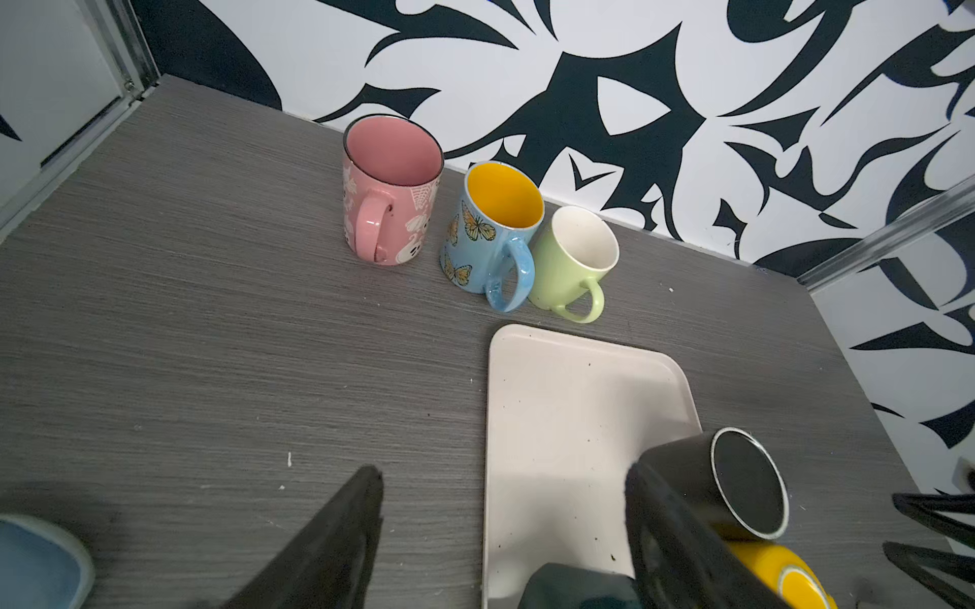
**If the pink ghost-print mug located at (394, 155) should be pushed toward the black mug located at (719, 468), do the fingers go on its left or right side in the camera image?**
Left.

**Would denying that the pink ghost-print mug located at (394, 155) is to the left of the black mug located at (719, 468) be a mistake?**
Yes.

